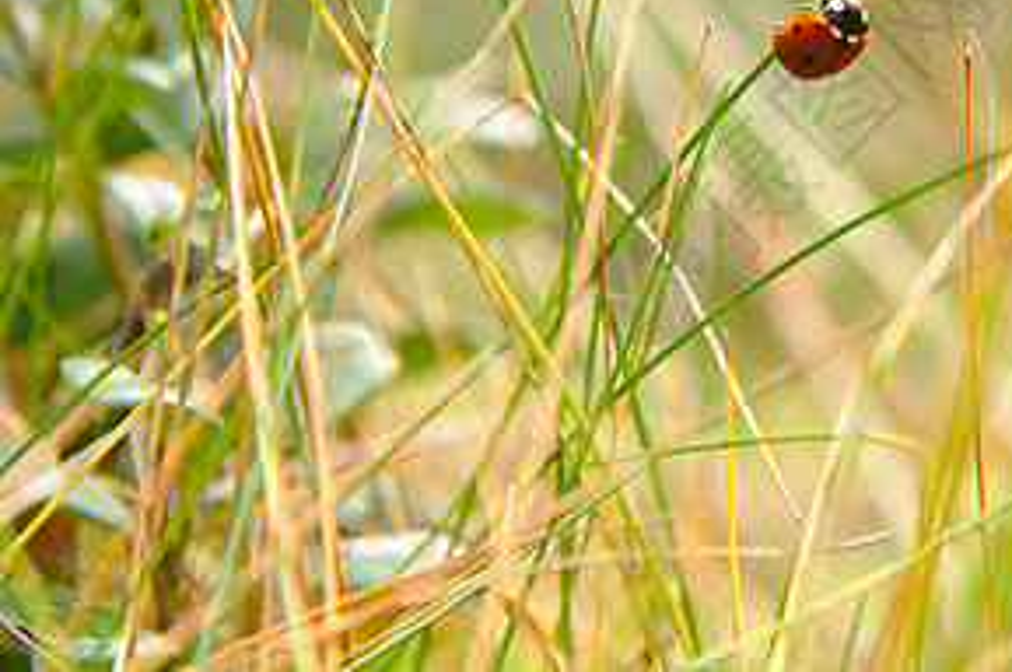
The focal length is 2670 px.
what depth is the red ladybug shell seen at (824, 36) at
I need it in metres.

approx. 0.191 m

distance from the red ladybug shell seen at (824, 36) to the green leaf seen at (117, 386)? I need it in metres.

approx. 0.056 m

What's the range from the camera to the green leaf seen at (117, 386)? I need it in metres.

approx. 0.166 m

